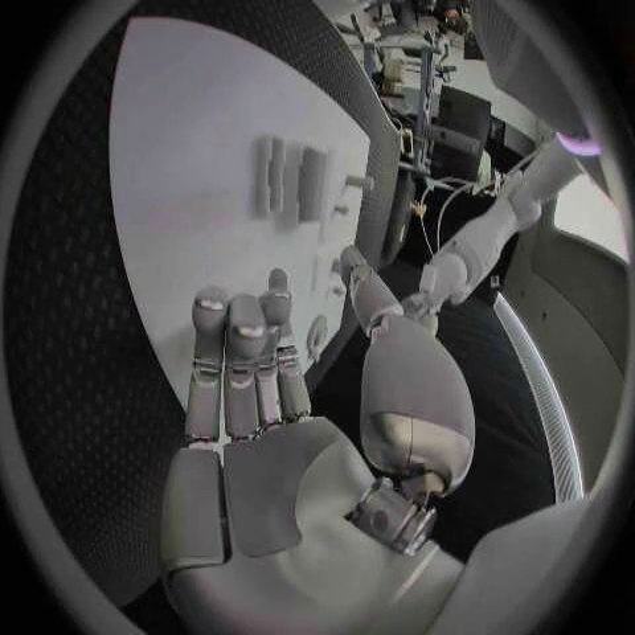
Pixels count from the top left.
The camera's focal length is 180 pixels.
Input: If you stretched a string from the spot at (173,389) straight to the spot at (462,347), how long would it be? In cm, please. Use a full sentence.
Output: A straight line from the spot at (173,389) to the spot at (462,347) would be 191.4 centimeters long.
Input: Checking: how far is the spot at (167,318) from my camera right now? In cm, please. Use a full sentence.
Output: From the lens, the spot at (167,318) is about 10.7 centimeters away.
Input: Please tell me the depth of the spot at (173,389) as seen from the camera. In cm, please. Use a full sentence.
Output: From the viewpoint of this photo, the spot at (173,389) is 12.8 centimeters away.
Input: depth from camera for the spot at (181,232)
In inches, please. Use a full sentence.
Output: From where the picture was taken, the spot at (181,232) is about 3.9 inches away.
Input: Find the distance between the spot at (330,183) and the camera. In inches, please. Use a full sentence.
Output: The spot at (330,183) has a depth from the camera of 8.7 inches.
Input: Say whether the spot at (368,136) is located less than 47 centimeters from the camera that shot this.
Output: Yes.
